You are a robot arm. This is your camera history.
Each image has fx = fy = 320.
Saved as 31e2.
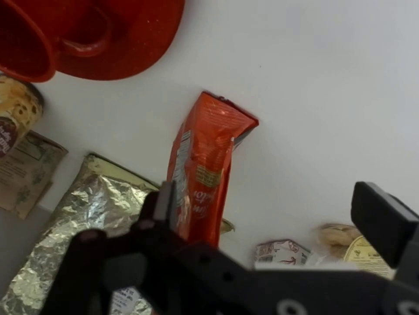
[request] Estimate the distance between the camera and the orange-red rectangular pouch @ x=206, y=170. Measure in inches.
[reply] 12.1 inches.
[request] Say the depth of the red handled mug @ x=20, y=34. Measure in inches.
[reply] 11.3 inches.
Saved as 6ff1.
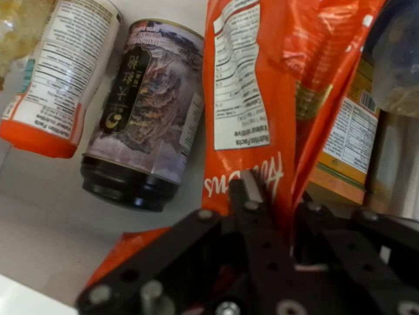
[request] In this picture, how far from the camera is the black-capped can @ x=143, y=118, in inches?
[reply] 10.4 inches.
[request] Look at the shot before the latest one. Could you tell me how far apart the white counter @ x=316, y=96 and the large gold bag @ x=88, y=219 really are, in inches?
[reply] 14.5 inches.
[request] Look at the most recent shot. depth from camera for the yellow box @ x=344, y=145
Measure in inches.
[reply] 9.1 inches.
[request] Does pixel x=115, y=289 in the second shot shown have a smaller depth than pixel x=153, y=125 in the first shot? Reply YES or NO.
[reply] YES.
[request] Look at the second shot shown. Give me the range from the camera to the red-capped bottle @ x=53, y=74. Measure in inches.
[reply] 9.5 inches.
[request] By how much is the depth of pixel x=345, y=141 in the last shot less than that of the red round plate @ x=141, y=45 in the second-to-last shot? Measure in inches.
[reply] 3.4 inches.
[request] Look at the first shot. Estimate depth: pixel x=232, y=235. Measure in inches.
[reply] 23.3 inches.
